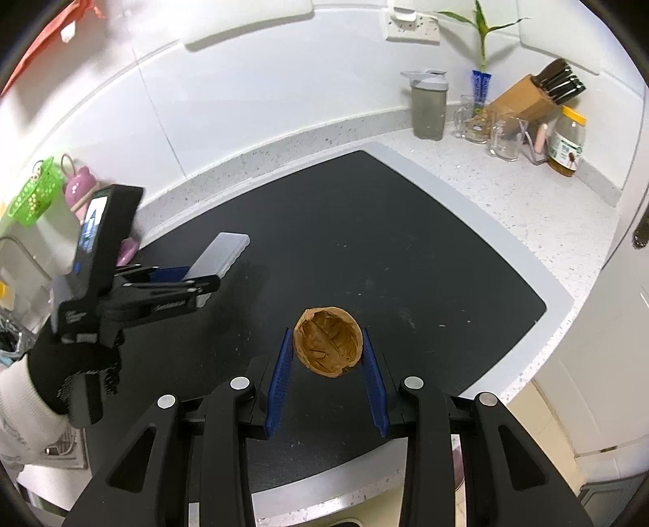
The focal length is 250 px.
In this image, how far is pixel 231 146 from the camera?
1.349ft

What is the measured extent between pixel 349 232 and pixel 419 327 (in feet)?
0.514

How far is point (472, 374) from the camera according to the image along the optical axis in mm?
189

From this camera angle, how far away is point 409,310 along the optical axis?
242 mm

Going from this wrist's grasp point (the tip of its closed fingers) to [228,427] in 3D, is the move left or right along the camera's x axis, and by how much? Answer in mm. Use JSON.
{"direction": "left", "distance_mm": 29}

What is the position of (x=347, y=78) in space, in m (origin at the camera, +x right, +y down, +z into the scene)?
(0.044, -0.405, 0.395)

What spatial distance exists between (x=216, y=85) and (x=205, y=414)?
0.476 metres

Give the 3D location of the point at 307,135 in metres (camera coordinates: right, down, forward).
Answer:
(-0.038, -0.287, 0.453)

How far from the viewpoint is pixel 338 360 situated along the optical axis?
116 mm

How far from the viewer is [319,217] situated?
1.150ft

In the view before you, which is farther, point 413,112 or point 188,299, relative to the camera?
point 413,112

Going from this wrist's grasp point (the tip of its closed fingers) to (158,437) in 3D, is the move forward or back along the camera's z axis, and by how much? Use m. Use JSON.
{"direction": "back", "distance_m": 0.081}

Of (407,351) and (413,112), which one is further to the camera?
(413,112)

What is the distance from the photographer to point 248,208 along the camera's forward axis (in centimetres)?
40.0

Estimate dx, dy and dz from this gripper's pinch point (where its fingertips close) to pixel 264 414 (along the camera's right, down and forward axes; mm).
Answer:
(-21, 8, -60)

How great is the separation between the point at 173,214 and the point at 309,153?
0.314m

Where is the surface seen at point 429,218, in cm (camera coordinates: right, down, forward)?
(14.3, -7.8, 31.8)

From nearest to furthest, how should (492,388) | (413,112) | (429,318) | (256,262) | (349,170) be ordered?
(492,388) → (429,318) → (256,262) → (349,170) → (413,112)

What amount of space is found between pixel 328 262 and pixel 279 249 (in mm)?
72

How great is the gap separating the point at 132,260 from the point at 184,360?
0.290 m

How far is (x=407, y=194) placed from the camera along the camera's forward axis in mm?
357

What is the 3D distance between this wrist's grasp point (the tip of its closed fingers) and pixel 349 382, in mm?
100

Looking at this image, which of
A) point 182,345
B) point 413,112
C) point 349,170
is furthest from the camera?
point 413,112

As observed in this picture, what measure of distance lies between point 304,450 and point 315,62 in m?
0.583

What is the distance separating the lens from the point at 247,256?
0.326 meters

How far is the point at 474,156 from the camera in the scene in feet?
1.372

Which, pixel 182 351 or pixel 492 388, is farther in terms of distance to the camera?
pixel 182 351
